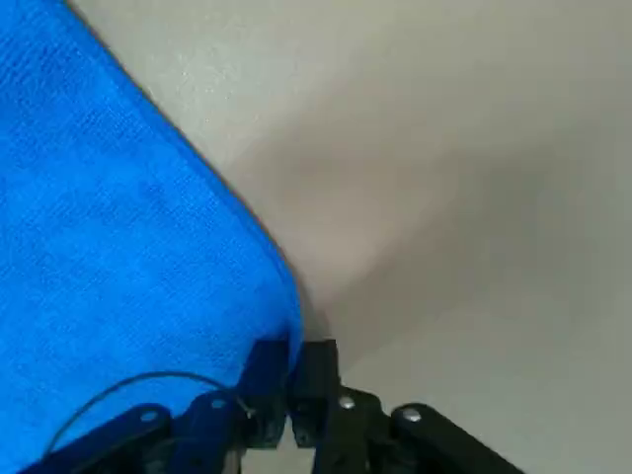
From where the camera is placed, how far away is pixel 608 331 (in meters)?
0.17

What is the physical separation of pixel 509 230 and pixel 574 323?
0.183 feet

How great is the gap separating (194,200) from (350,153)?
0.06 m

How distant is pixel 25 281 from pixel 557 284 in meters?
0.23

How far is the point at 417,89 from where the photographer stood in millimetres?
140

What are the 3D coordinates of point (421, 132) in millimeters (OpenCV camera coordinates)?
(39, -41, 145)

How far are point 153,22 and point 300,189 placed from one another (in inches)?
3.09

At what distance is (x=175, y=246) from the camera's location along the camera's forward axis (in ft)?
0.52

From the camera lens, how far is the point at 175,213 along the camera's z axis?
0.15 meters

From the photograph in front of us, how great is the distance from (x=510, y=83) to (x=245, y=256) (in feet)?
0.40

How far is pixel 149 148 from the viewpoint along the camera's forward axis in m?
0.14

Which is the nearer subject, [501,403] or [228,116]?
[228,116]

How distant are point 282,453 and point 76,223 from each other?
0.473 ft

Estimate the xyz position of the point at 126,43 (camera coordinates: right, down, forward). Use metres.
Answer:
(-0.069, -0.071, 0.136)

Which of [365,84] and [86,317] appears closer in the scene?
[365,84]

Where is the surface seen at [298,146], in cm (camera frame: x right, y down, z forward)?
(-0.8, -3.6, 14.6)

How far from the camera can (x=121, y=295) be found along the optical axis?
6.44 inches

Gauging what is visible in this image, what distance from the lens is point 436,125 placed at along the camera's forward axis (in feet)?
0.47

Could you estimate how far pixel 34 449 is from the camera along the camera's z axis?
18.6cm

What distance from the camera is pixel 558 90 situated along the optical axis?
140mm

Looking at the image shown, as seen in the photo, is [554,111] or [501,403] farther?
[501,403]
